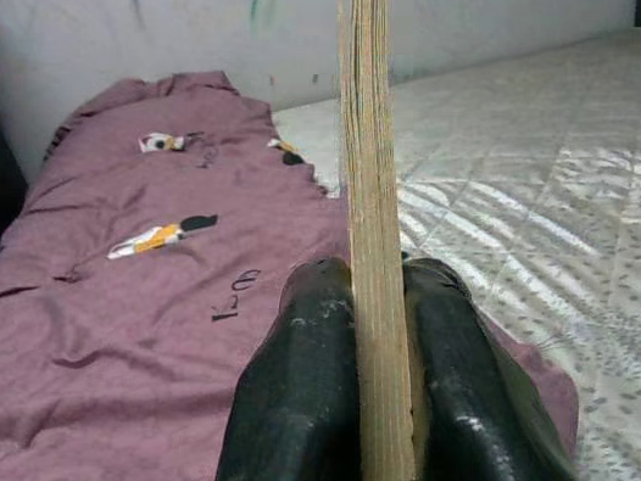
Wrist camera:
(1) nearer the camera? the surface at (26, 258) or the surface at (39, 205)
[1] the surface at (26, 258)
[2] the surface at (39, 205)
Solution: [1]
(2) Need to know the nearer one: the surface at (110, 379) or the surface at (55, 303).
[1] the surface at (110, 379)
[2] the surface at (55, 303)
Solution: [1]
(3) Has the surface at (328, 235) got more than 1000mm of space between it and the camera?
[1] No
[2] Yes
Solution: [1]
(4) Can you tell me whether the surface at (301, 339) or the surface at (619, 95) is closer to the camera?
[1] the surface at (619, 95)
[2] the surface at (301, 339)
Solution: [2]
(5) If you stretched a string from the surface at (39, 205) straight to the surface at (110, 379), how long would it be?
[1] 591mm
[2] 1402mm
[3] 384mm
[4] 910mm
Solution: [1]
